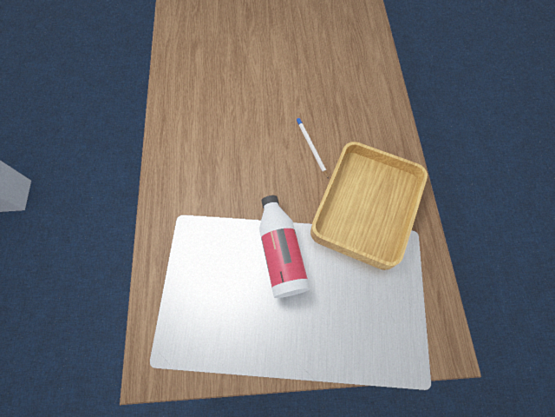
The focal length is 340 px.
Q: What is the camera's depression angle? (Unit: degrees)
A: 68 deg
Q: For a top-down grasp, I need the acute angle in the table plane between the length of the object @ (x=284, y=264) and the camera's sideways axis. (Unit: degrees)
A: 77 deg
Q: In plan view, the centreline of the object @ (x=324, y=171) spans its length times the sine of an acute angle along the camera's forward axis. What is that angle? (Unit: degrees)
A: 68 deg
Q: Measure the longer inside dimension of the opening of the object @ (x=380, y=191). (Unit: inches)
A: 7.6 inches
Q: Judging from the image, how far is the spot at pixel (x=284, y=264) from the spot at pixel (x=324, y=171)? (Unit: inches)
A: 8.4 inches
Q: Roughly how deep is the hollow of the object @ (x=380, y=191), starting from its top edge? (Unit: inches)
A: 1.2 inches
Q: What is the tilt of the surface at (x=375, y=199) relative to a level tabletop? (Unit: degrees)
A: 0 deg
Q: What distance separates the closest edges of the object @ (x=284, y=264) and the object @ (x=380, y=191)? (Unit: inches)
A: 1.1 inches
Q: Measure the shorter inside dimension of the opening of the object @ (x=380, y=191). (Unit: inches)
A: 5.8 inches
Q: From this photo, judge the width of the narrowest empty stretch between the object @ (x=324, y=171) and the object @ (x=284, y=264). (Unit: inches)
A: 4.4 inches
